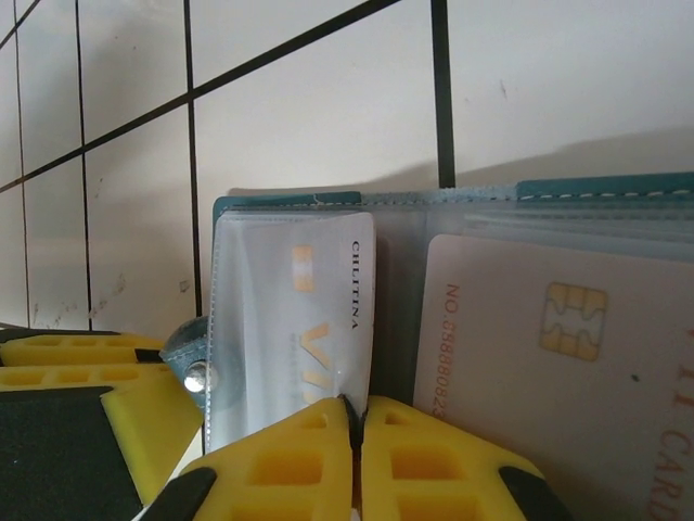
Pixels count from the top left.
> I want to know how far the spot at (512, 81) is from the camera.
9 cm
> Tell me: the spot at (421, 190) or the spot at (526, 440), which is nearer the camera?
the spot at (526, 440)
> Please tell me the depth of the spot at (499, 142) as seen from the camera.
9 cm
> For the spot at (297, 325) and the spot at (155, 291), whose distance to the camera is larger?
the spot at (155, 291)
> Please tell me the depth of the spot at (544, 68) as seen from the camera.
8 cm
